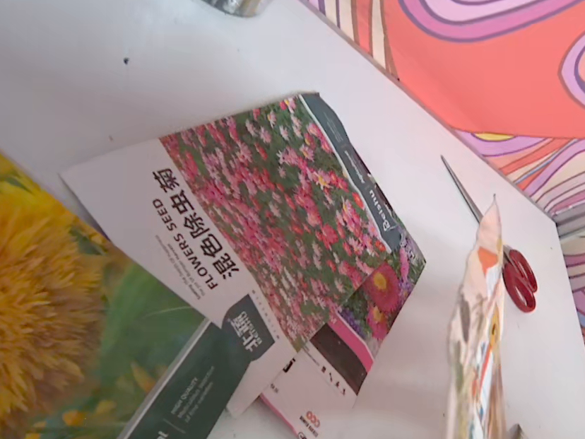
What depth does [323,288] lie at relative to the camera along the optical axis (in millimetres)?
275

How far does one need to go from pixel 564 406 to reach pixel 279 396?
1.195 ft

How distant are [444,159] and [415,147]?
0.161ft

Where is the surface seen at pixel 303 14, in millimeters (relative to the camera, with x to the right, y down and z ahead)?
(12, -138, 361)

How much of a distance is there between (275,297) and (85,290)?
8.2 cm

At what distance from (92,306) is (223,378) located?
5.6 centimetres

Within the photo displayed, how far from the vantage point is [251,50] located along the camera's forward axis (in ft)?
1.011

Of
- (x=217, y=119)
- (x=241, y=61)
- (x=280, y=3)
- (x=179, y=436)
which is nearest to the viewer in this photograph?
(x=179, y=436)

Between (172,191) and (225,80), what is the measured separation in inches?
3.05

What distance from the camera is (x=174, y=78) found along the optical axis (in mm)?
263

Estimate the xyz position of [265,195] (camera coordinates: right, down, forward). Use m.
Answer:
(-0.011, -0.012, 0.274)

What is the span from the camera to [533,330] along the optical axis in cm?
44.6

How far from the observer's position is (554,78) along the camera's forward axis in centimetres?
45.7

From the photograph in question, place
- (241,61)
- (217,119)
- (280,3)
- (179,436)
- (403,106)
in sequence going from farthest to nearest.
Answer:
1. (403,106)
2. (280,3)
3. (241,61)
4. (217,119)
5. (179,436)

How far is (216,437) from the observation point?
0.686 feet

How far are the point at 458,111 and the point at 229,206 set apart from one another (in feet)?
1.126

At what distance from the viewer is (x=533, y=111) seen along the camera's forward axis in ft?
1.634

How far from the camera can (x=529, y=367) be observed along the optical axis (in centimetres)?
41.1

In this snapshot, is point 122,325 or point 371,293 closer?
point 122,325

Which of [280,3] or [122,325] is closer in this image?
[122,325]

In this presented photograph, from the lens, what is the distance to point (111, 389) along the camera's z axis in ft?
0.634

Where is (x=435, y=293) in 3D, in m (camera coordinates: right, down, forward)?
(0.109, 0.053, 0.349)

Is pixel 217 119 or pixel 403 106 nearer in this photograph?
pixel 217 119
